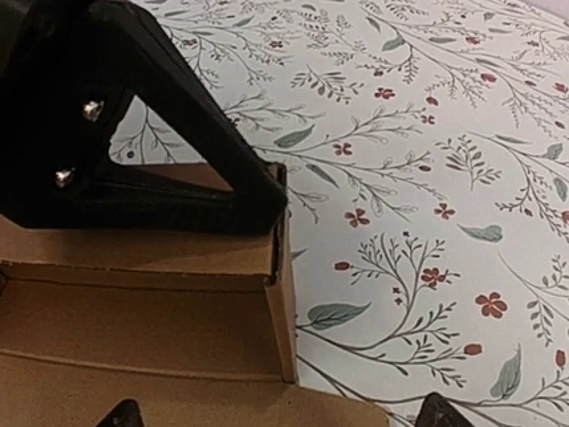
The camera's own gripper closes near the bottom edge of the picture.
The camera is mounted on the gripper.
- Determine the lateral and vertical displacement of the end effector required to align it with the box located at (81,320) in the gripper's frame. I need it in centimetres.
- The gripper should go 10.4 centimetres left and 7.1 centimetres down.
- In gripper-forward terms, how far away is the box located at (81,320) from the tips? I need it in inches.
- Approximately 4.3 inches.
